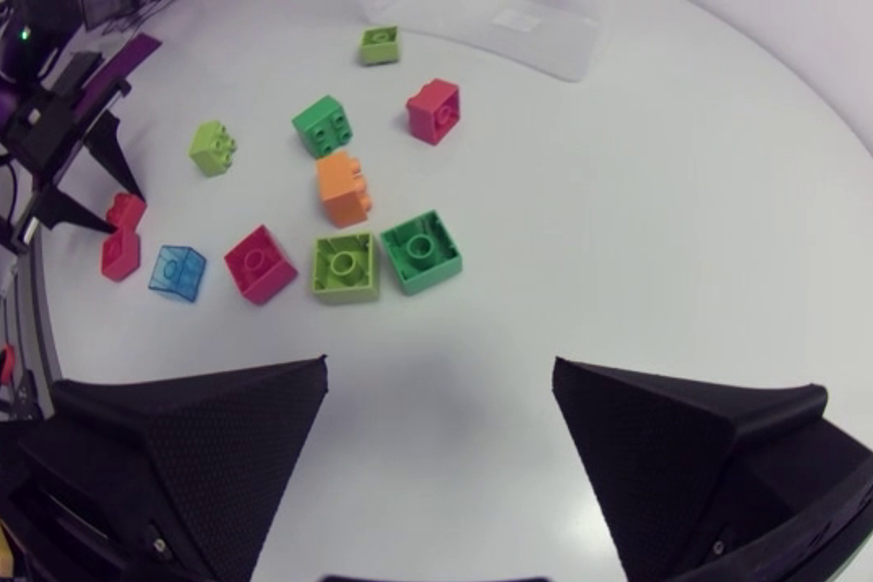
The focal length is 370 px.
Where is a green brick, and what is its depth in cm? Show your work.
Pixel: (424, 256)
Edges: (408, 221), (436, 283)
Size in the image = sqrt((436 - 408)^2 + (283 - 221)^2) = 68 px
True size ≈ 3.7 cm
Distance from the camera = focal length * true size / size in the image = 370 * 3.7 / 68 = 20.1 cm
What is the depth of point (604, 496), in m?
0.070
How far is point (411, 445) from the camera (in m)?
0.167
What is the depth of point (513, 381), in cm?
17.7
